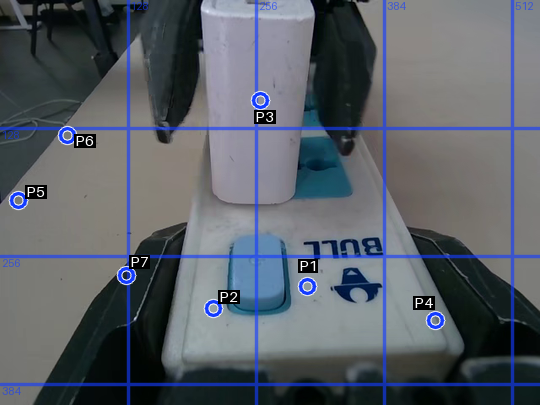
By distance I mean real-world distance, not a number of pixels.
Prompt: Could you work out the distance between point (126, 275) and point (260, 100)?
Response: about 1.9 inches

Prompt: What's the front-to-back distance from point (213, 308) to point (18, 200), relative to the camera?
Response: about 3.4 inches

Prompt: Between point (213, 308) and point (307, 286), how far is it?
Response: about 0.8 inches

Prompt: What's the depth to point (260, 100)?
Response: about 3.0 inches

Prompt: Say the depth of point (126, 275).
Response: about 2.7 inches

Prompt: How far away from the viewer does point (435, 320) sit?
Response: about 2.5 inches

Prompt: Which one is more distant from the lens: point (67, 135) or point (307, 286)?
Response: point (67, 135)

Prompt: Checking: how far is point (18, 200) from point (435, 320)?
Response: about 6.9 inches

